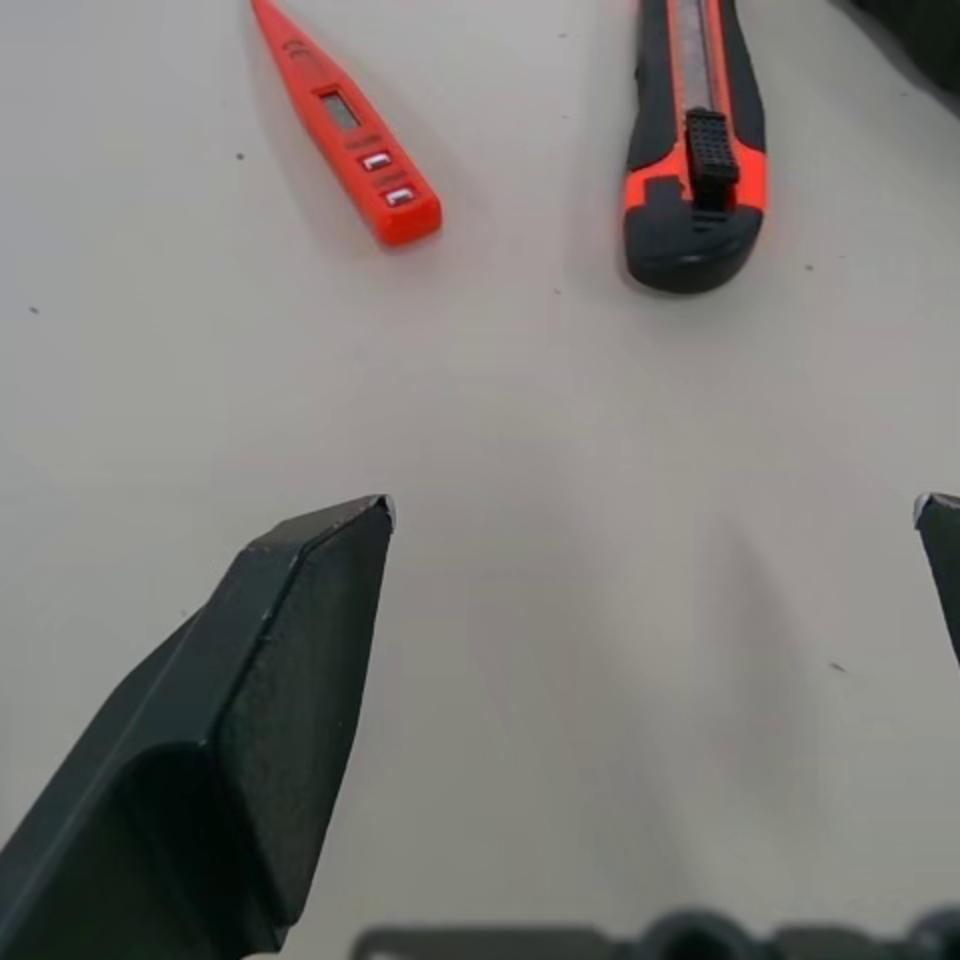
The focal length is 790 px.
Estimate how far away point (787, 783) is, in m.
0.152
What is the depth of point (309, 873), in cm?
7.2
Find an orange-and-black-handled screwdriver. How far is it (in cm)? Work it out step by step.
Pixel: (699, 149)
Edges: (631, 146), (765, 146)
Size in pixels = 765 - 631 = 134 px
Real size ≈ 3.7 cm
Depth = focal length × real size / size in pixels = 790 × 3.7 / 134 = 21.8 cm
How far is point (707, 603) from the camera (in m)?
0.168
